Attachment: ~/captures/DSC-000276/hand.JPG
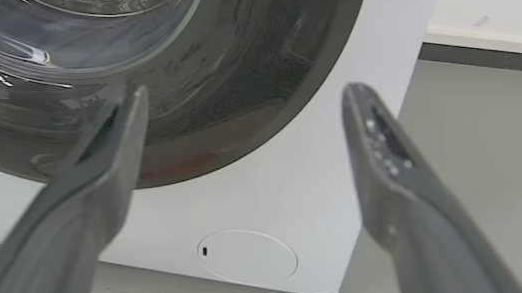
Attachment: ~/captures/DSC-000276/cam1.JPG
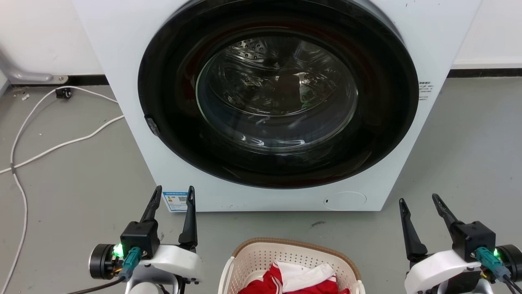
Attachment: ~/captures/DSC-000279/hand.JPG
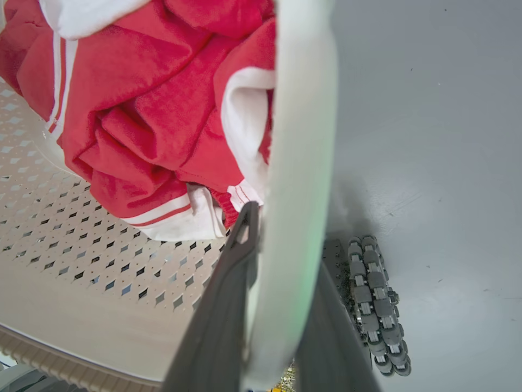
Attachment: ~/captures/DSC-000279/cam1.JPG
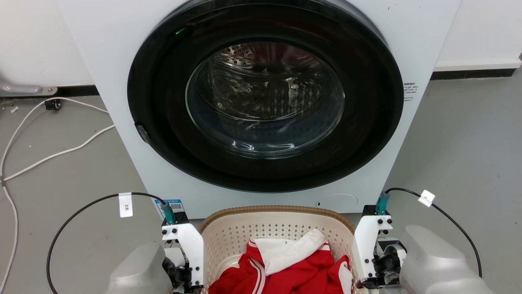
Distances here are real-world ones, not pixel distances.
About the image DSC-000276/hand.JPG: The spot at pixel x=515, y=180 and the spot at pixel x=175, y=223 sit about 0.545 meters from each other.
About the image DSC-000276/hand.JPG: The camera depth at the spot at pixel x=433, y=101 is 0.926 meters.
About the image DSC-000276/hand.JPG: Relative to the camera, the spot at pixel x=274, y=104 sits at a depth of 0.347 meters.
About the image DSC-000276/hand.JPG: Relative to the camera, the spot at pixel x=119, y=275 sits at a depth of 0.669 meters.
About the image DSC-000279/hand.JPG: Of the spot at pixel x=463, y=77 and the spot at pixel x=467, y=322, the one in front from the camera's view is the spot at pixel x=463, y=77.
